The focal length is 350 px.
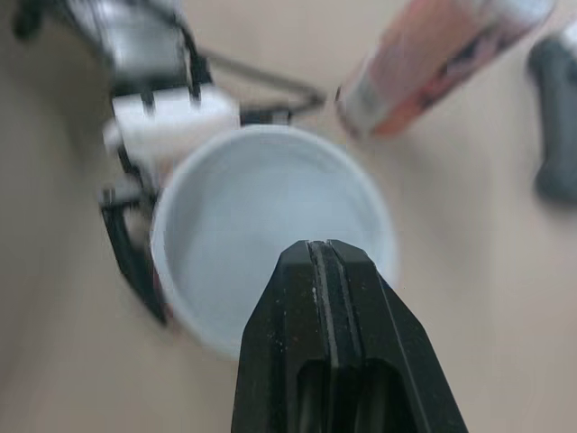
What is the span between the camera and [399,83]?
245 mm

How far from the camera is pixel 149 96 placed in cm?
19.2

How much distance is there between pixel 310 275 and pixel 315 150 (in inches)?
2.34

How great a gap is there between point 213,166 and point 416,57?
7.21 inches

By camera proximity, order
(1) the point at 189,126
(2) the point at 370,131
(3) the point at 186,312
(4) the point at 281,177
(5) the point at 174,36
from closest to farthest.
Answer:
1. (3) the point at 186,312
2. (4) the point at 281,177
3. (1) the point at 189,126
4. (5) the point at 174,36
5. (2) the point at 370,131

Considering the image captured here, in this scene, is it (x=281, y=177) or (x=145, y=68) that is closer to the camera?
(x=281, y=177)

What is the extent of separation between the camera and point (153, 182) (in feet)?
0.578

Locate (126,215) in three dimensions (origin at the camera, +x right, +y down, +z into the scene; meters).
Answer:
(-0.103, -0.003, 0.221)

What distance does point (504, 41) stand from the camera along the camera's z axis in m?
0.200

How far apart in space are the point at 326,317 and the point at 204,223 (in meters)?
0.057

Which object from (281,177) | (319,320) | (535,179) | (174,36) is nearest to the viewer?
(319,320)

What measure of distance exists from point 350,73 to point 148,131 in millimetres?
225

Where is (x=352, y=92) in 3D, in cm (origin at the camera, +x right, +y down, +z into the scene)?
(5.1, -10.4, 28.5)

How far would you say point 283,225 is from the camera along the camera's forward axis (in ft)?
0.384

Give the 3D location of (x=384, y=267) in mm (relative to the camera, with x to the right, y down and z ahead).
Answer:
(31, 16, 115)

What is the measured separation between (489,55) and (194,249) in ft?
0.698

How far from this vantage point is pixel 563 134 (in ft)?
1.263

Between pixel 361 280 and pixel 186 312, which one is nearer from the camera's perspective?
pixel 361 280

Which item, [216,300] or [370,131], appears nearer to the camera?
[216,300]

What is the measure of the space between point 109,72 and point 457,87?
221 millimetres

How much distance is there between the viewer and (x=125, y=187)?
194mm

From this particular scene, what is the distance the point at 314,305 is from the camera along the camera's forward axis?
6.4 cm

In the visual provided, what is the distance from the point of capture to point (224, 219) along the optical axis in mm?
110
